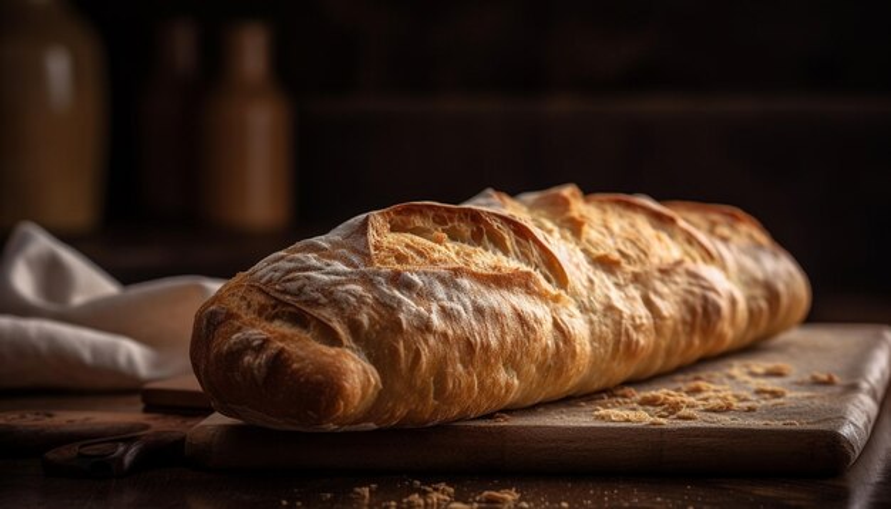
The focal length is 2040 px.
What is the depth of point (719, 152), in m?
1.981
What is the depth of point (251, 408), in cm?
89.1
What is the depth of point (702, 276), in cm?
110.9
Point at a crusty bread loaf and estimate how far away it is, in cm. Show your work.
Pixel: (486, 306)
Edges: (191, 353), (793, 263)
Apparent size = √((793 - 191)² + (353 - 263)²) = 609 px
Physical size ≈ 28.6 cm
Distance from the camera = focal length × physical size / apparent size = 2040 × 28.6 / 609 = 95.8 cm
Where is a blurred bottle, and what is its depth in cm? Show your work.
Pixel: (246, 138)
Edges: (246, 23), (246, 231)
Apparent size = 231 - 23 = 208 px
Physical size ≈ 19.5 cm
Distance from the camera = focal length × physical size / apparent size = 2040 × 19.5 / 208 = 191.2 cm
